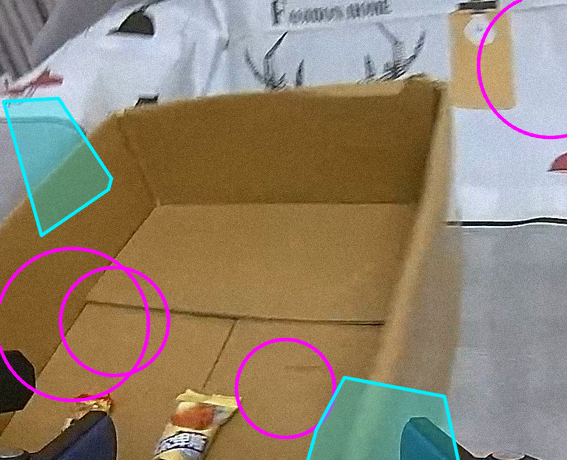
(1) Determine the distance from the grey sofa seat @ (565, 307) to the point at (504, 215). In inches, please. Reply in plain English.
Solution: About 4.5 inches, straight-line.
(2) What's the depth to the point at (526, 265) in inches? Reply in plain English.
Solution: Somewhere near 16.4 inches.
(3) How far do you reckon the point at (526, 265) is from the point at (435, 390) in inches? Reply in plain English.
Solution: About 6.6 inches.
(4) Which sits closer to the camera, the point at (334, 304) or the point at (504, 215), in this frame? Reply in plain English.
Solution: The point at (334, 304).
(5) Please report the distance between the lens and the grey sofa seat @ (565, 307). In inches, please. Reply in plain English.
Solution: Estimated at 14.6 inches.
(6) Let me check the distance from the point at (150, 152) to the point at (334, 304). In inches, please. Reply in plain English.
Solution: My estimate is 8.9 inches.
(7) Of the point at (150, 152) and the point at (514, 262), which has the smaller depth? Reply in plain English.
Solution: The closer one is the point at (514, 262).
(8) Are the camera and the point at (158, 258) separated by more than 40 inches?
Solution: no
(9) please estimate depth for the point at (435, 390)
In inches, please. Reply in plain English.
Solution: The depth is 11.7 inches.
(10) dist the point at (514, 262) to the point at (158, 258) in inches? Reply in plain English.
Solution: Straight line: 11.2 inches.
